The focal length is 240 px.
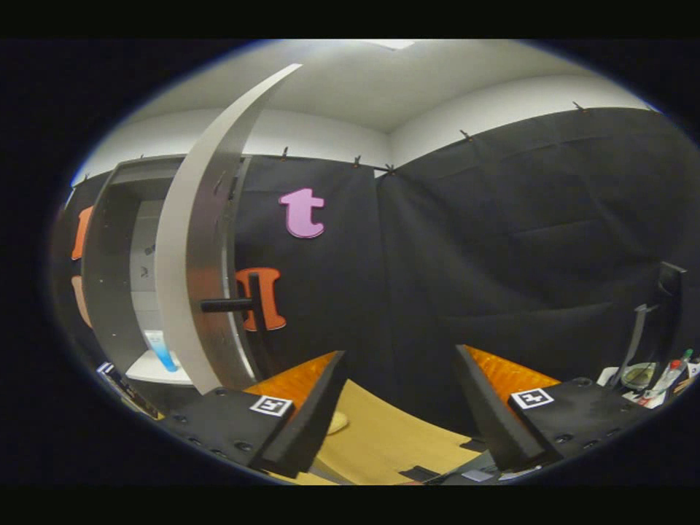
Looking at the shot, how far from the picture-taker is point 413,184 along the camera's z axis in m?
1.15

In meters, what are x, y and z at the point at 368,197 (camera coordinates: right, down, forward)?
(0.094, -0.425, 1.309)

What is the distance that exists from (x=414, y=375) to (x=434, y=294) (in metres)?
0.49

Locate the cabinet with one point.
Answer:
(116, 277)

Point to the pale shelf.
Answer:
(159, 372)

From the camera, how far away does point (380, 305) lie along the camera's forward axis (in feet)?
3.90

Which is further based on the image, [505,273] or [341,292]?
[341,292]

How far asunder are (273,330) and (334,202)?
774mm

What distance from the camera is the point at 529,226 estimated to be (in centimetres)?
64.6

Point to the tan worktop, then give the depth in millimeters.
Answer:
(392, 445), 500 millimeters

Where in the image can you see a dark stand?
(669, 306)

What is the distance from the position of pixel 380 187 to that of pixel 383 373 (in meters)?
1.19

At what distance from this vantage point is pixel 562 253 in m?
0.55

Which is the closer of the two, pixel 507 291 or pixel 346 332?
pixel 507 291

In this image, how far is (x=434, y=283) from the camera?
0.98 meters

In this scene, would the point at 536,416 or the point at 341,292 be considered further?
the point at 341,292

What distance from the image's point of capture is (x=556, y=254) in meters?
0.56

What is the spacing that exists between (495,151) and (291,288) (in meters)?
1.09

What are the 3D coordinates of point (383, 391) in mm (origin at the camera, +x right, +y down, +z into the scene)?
(147, 777, 1081)

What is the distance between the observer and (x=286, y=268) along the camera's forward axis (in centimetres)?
103.8

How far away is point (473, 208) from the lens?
84.0 cm
